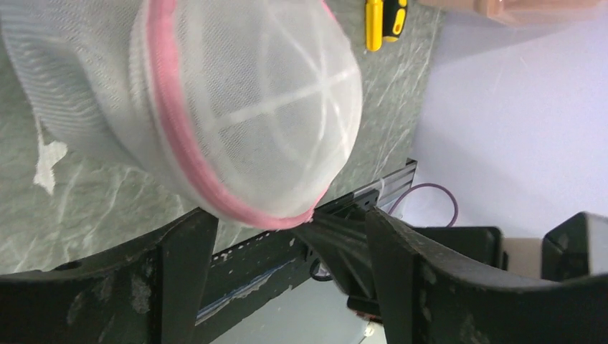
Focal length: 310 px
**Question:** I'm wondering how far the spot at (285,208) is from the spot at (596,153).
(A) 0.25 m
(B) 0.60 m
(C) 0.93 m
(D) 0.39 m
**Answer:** B

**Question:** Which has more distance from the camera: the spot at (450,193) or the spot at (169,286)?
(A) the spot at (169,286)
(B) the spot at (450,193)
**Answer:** B

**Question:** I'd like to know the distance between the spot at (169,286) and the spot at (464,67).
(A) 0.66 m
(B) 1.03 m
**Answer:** A

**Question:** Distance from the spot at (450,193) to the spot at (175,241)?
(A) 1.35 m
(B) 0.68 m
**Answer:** B

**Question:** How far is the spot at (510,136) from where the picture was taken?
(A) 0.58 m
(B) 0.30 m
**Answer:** A

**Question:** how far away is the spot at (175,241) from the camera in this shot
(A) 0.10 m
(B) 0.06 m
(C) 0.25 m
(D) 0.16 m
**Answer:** A

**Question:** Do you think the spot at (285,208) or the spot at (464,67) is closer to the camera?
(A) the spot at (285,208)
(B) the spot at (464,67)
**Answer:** A

